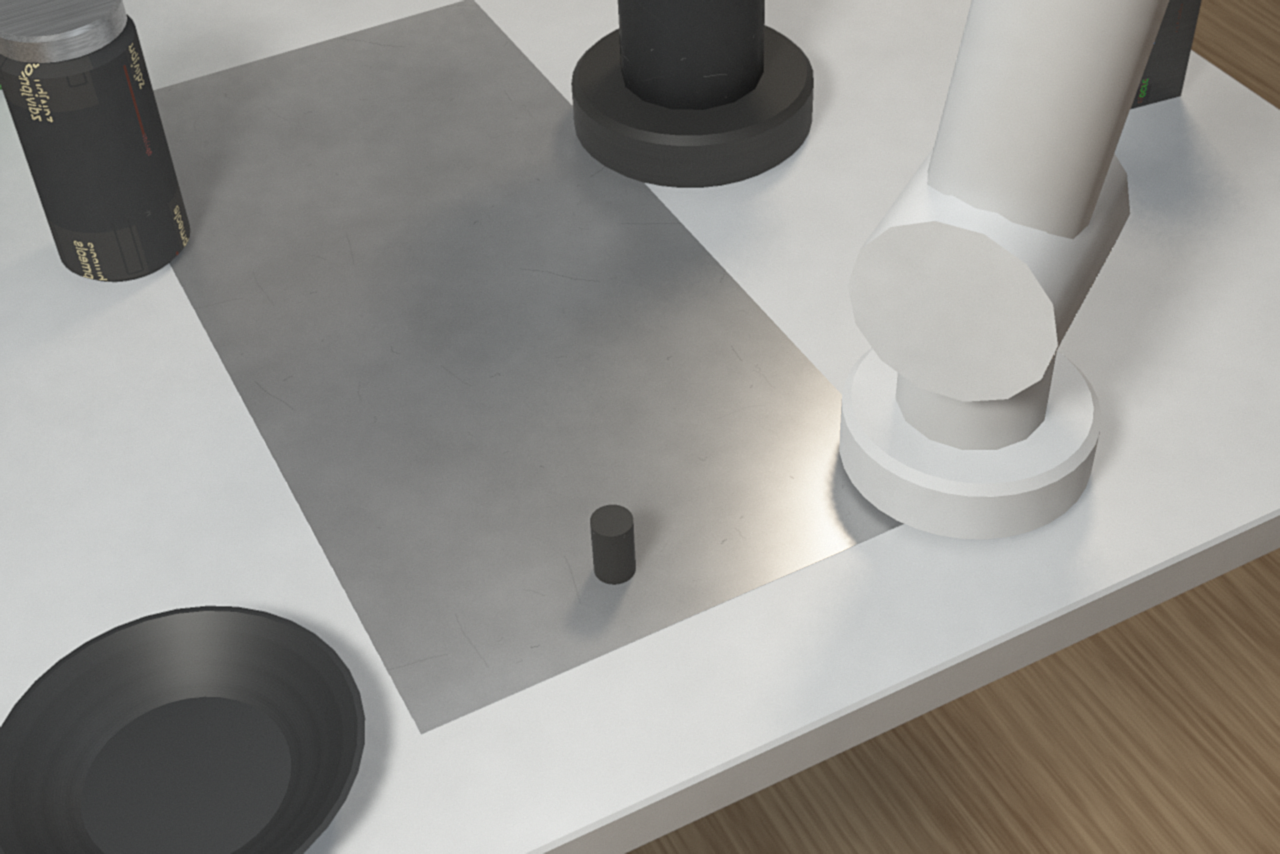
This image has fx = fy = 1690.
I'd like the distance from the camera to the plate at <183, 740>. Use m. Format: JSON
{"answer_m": 0.680}
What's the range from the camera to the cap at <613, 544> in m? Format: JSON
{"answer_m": 0.718}
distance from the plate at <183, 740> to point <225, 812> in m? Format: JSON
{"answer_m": 0.042}
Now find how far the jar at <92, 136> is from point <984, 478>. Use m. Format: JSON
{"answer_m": 0.464}
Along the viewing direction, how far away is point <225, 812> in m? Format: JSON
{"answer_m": 0.655}
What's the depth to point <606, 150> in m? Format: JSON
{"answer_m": 0.950}
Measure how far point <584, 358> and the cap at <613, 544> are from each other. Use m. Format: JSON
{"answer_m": 0.154}
